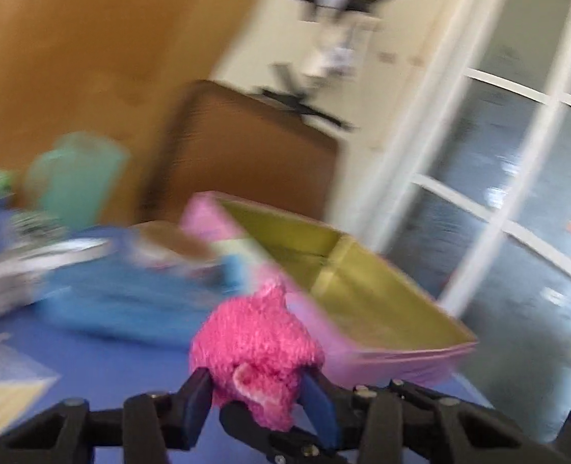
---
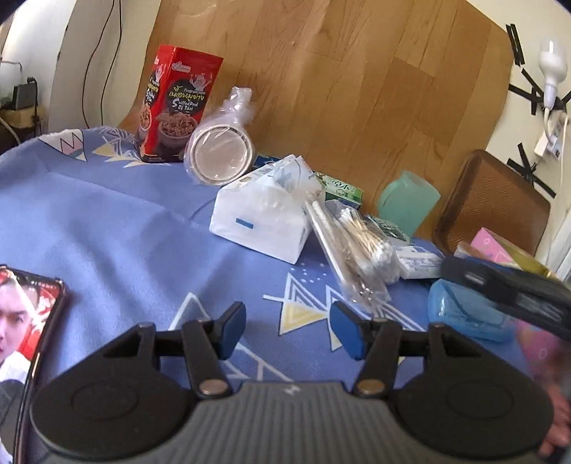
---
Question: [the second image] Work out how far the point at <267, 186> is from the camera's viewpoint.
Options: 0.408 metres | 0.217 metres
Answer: 0.217 metres

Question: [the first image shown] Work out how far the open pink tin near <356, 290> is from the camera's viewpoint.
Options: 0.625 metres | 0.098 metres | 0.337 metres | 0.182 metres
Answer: 0.625 metres

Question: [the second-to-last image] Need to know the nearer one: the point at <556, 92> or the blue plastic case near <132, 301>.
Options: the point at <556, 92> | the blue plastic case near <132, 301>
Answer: the blue plastic case near <132, 301>

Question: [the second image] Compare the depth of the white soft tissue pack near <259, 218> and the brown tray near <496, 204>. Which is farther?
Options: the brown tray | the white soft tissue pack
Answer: the brown tray

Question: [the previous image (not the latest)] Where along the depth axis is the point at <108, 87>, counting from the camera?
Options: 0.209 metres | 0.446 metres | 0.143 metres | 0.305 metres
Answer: 0.446 metres

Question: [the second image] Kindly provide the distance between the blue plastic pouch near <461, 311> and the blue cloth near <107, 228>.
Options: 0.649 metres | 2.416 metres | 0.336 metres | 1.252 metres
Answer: 0.336 metres

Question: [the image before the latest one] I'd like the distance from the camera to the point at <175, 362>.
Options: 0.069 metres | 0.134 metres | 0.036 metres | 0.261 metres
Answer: 0.261 metres

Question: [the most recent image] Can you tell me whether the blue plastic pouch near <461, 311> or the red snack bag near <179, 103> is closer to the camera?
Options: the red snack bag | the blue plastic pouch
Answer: the blue plastic pouch

